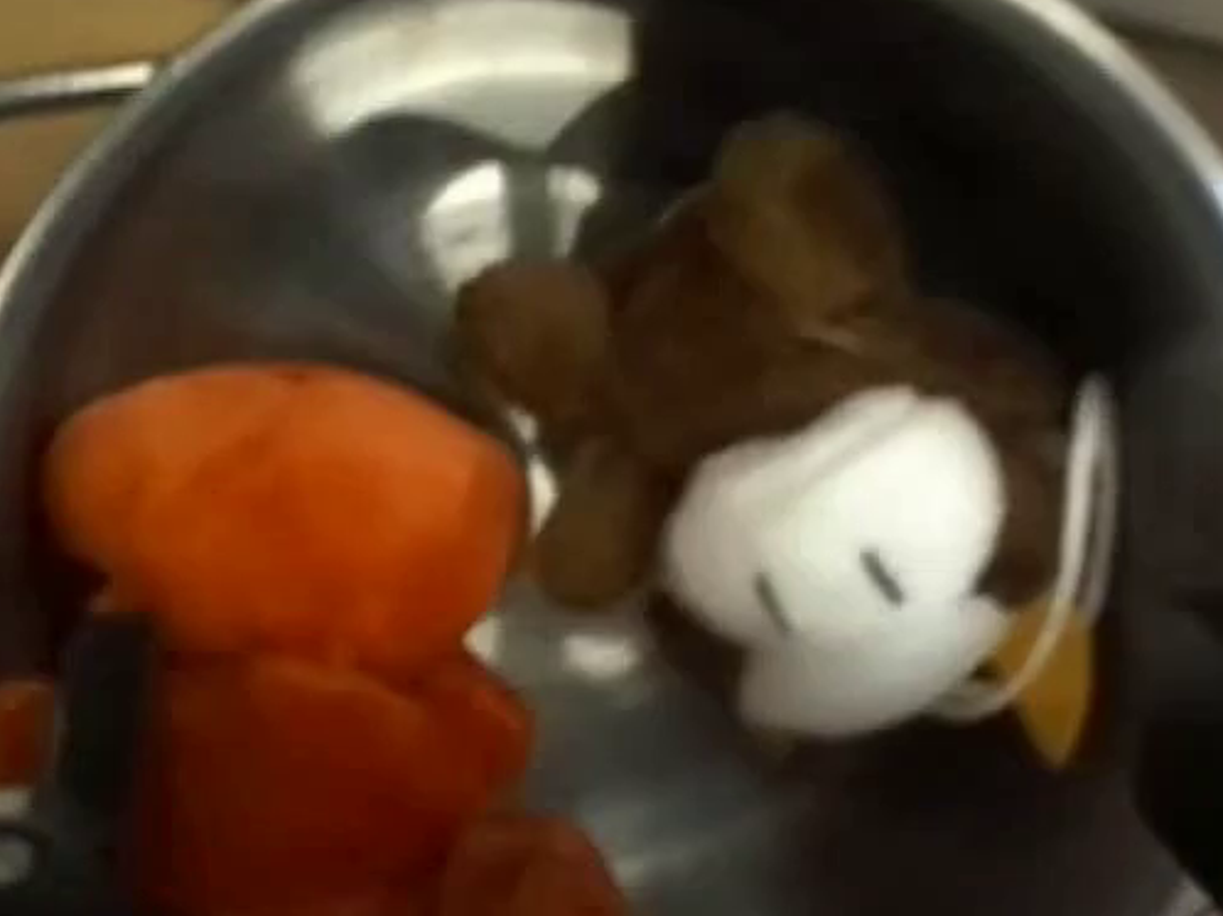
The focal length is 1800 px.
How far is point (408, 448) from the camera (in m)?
0.16
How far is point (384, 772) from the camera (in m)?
0.16
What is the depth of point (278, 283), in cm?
18.5
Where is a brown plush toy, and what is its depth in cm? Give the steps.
Position in the image: (691, 347)
Edges: (465, 360), (1054, 360)
Size in the image = 1054 - 465 = 589 px
Physical size ≈ 5.9 cm
Distance = focal length * physical size / size in the image = 1800 * 5.9 / 589 = 18.0 cm
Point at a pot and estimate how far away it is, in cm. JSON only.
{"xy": [460, 101], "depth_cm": 18.3}
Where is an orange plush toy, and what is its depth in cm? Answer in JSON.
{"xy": [286, 507], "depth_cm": 16.0}
